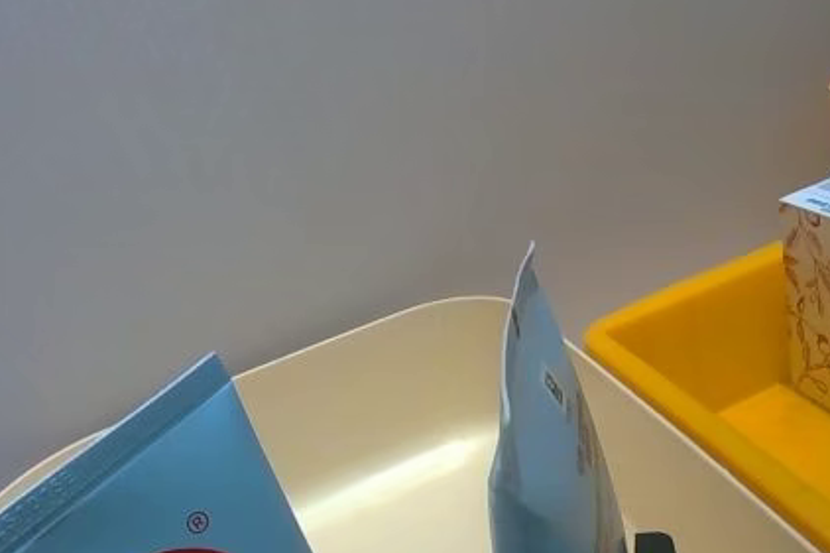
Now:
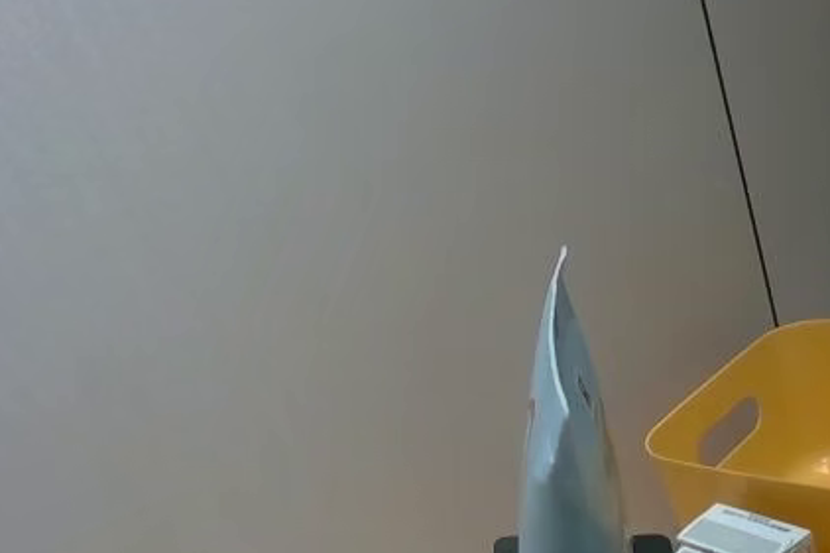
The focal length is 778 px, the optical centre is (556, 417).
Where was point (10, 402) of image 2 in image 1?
out of view
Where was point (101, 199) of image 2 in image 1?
out of view
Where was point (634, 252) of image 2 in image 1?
out of view
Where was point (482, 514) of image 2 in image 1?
[621, 124]
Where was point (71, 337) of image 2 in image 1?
out of view
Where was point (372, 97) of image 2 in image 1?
out of view
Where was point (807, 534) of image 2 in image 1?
out of view
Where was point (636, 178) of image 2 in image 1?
out of view
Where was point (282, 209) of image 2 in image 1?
out of view
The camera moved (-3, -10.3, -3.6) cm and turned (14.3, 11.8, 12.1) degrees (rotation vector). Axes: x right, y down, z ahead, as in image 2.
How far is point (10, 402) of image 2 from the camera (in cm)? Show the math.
Match in image 1: out of view, so can't triangulate
Depth by eye ~ 30.7 cm
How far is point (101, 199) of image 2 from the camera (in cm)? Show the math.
Match in image 1: out of view, so can't triangulate
Depth by eye ~ 31.9 cm
